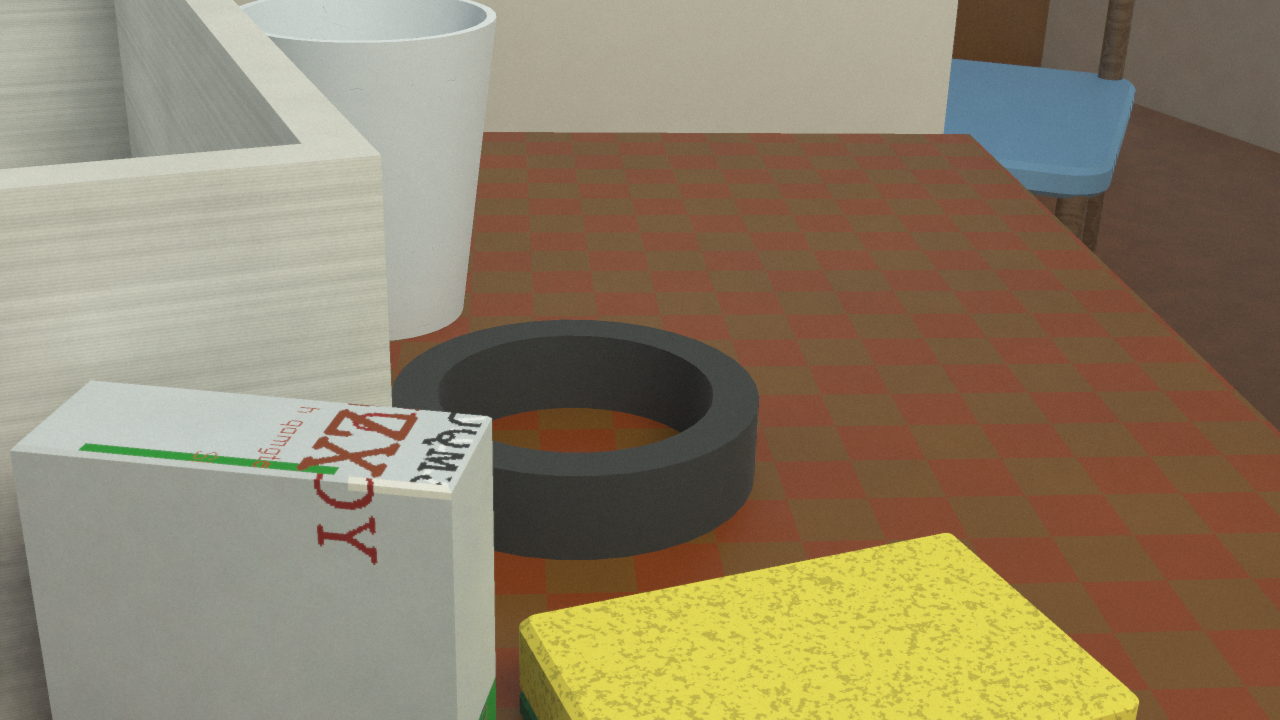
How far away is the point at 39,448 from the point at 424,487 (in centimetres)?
6.5

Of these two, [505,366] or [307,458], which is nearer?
[307,458]

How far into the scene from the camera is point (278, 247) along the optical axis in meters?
0.282

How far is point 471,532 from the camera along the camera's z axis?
25.6 cm

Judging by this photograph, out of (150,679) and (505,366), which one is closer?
(150,679)

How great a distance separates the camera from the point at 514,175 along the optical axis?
2.232 feet

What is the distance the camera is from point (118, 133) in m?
0.639

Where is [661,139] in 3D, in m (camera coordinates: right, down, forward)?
(0.011, -0.108, 0.742)

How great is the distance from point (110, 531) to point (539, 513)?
5.49 inches

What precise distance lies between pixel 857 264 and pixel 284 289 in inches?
13.27

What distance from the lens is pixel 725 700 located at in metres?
0.290

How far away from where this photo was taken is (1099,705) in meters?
0.292

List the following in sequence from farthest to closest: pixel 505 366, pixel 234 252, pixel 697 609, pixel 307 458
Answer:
pixel 505 366
pixel 697 609
pixel 234 252
pixel 307 458

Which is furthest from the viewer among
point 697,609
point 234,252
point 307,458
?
point 697,609

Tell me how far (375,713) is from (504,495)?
4.74 inches

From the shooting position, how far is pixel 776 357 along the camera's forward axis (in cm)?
50.1

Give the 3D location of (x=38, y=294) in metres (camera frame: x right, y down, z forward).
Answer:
(-0.107, -0.012, 0.268)

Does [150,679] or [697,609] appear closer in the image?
[150,679]

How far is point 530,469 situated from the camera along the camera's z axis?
0.374 meters

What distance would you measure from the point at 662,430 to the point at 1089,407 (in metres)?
0.136

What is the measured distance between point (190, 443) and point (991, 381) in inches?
11.92

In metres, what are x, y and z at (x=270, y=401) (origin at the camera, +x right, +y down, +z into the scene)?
(-0.065, 0.007, 0.267)

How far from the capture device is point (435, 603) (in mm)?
249
